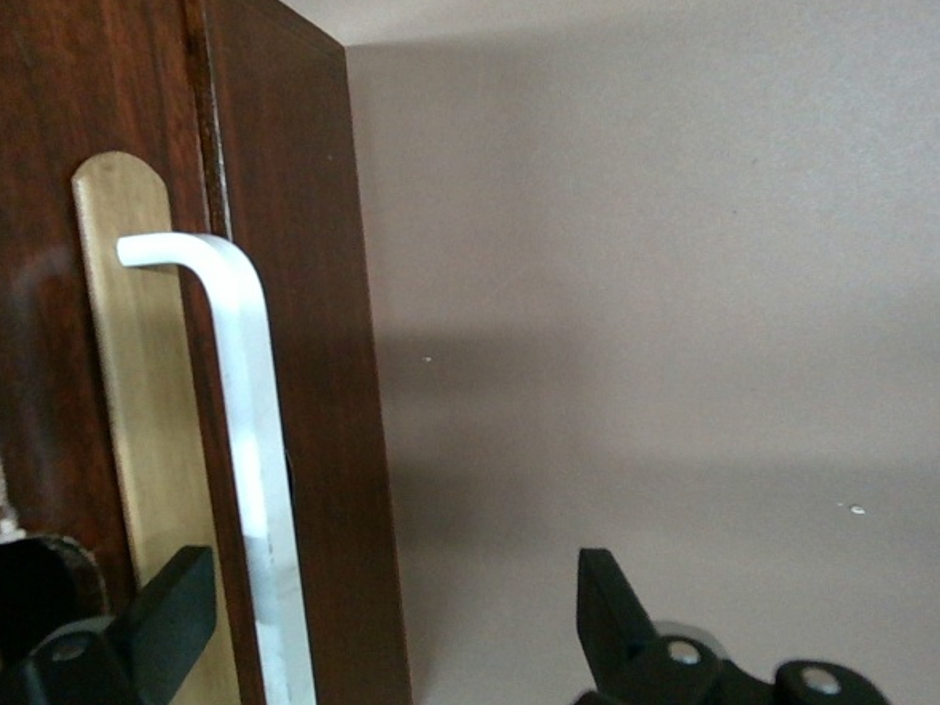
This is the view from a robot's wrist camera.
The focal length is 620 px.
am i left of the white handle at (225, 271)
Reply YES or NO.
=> NO
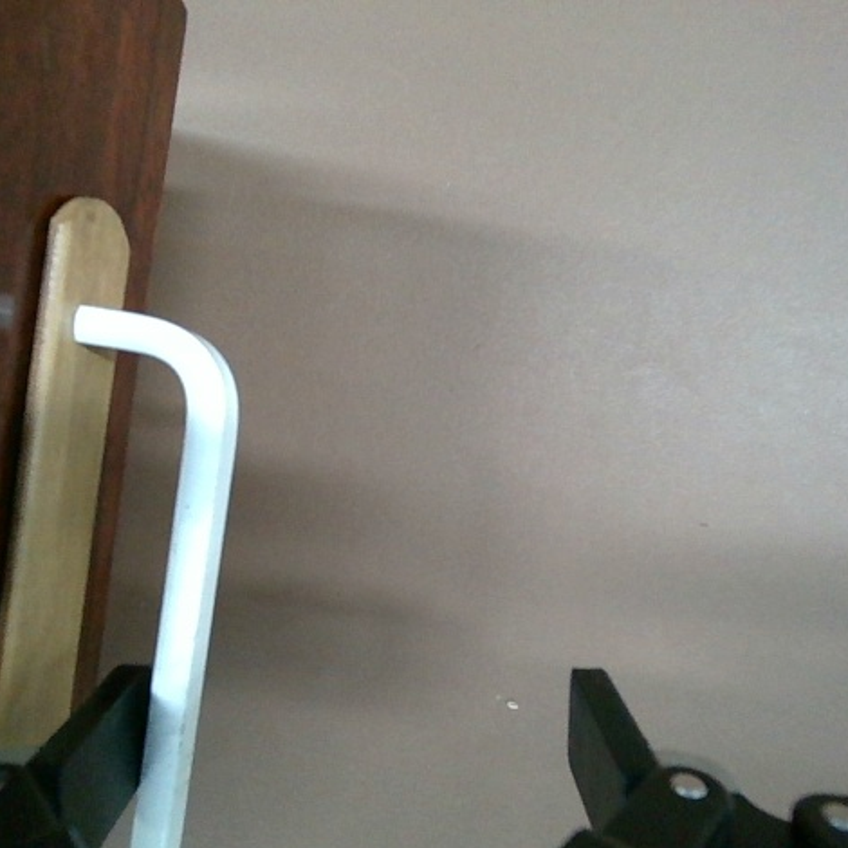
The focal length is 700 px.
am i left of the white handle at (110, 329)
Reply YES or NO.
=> NO
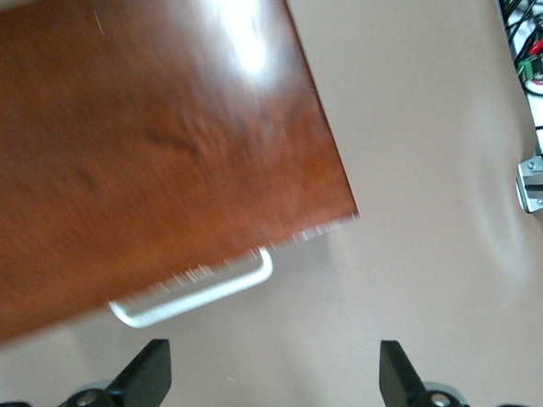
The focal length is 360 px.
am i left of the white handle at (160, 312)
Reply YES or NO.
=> NO
